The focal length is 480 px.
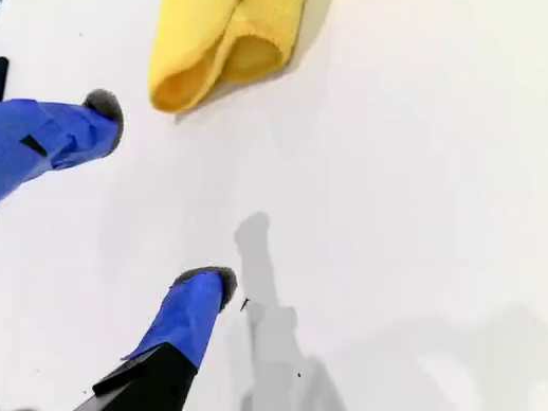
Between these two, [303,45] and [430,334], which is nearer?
[430,334]

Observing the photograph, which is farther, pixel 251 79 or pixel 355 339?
pixel 251 79

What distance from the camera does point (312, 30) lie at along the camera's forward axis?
0.190 m

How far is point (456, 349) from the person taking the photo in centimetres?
13.0

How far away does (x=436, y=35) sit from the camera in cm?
15.3

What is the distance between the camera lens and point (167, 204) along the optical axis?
24.2 cm

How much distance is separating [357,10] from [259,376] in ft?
0.455

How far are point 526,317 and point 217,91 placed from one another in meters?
0.162

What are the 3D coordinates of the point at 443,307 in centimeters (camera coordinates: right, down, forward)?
(4.7, 2.8, 13.4)

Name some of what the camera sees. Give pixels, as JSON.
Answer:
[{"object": "towel", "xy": [227, 34]}]

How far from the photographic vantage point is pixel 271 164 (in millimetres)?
193

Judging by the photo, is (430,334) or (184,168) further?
(184,168)

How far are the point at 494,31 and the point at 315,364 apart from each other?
0.378ft

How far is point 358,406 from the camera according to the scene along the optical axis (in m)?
0.148

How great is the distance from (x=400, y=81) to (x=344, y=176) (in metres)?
0.035

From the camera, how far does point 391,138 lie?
0.513 ft

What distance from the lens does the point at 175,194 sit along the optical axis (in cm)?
23.9

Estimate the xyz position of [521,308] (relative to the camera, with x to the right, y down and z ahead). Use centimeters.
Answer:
(6.1, 2.6, 12.1)
